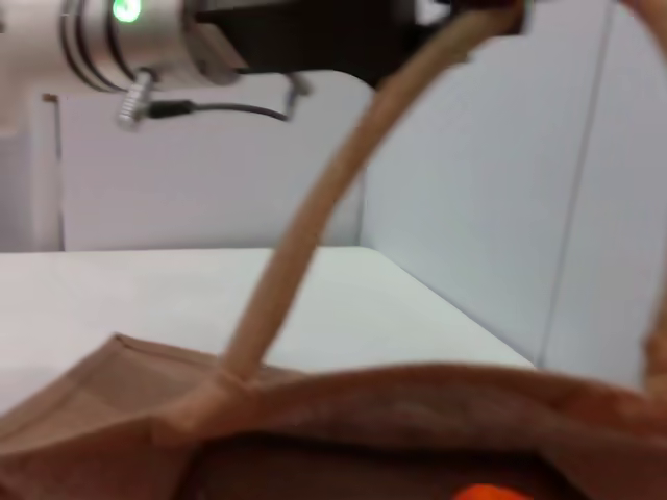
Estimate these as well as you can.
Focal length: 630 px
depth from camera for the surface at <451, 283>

70.2 cm.

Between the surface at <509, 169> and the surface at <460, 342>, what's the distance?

17.0 cm.

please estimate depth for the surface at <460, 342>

59.4 cm.

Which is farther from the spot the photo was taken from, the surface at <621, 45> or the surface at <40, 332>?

The surface at <40, 332>.

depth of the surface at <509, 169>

60.1 cm.

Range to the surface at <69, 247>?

80.3 cm.

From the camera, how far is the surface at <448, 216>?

70.4 cm.

